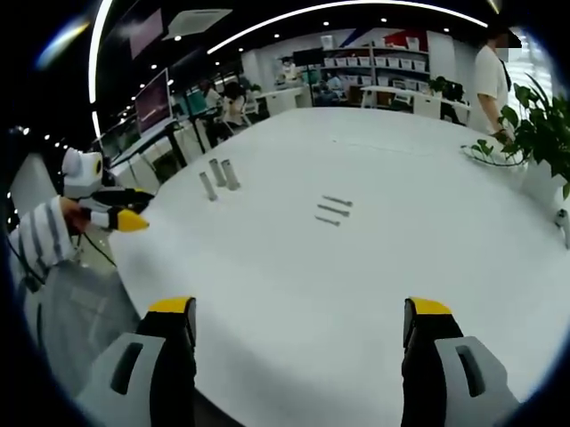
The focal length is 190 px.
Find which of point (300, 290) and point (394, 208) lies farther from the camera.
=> point (394, 208)
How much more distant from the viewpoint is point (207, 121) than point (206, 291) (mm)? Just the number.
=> 1753
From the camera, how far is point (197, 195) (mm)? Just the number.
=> 401
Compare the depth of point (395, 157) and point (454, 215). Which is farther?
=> point (395, 157)
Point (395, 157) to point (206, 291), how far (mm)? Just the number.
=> 456
